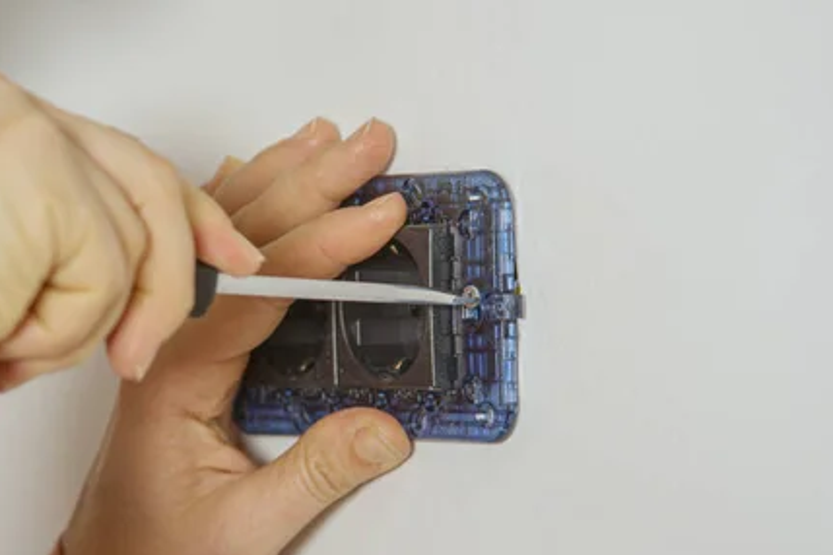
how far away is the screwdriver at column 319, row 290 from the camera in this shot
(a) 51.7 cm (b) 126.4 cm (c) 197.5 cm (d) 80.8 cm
(a) 51.7 cm
